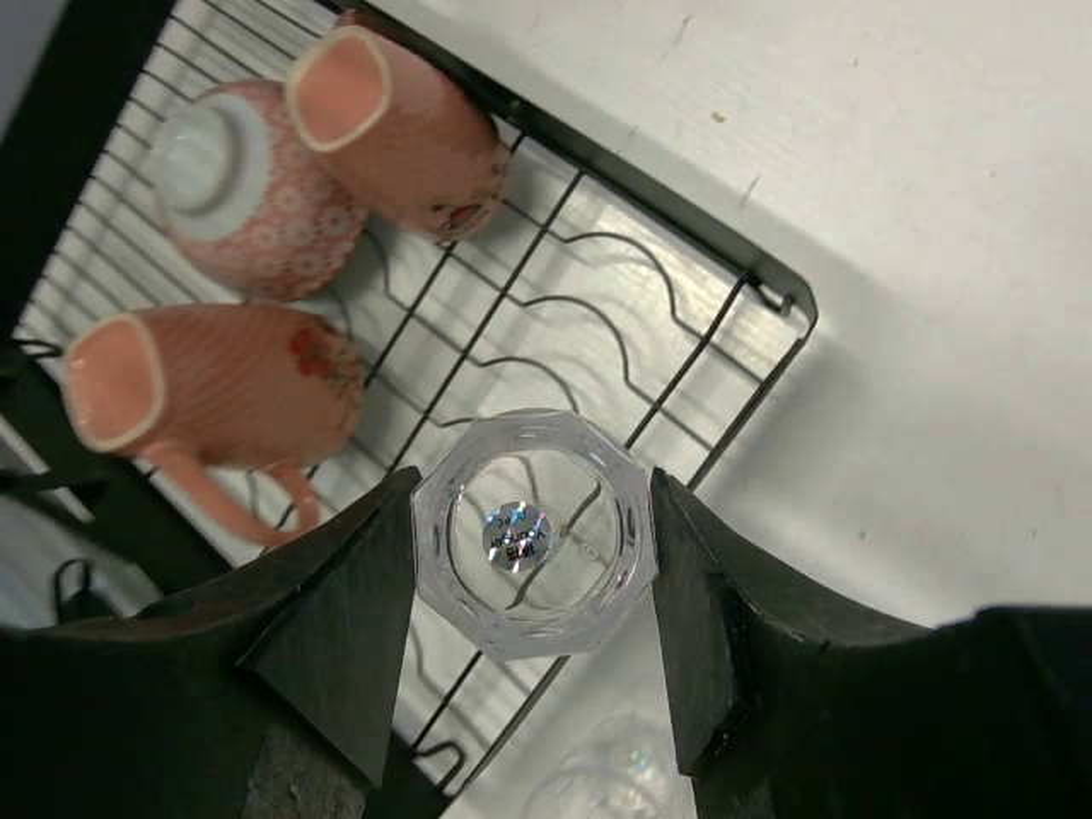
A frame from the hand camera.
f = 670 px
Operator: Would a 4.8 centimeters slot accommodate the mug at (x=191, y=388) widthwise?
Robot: nope
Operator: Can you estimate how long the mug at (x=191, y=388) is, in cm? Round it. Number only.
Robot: 12
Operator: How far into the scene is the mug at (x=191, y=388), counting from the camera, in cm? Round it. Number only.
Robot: 25
